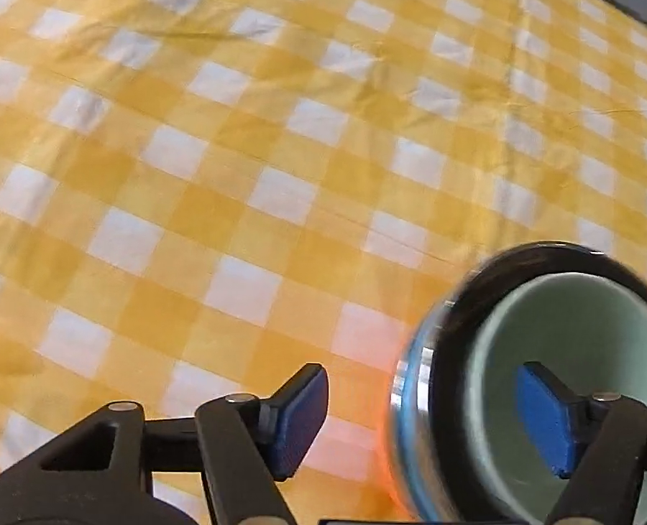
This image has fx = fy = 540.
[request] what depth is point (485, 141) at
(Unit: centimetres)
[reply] 32.4 cm.
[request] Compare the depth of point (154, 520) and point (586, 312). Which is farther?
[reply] I'd go with point (586, 312).
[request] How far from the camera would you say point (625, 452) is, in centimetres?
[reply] Close to 7.2 cm.
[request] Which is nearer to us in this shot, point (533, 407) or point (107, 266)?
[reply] Looks like point (533, 407).
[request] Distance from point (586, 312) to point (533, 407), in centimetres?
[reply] They're about 7.8 cm apart.
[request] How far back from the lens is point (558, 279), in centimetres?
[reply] Point (558, 279) sits about 17.2 cm away.
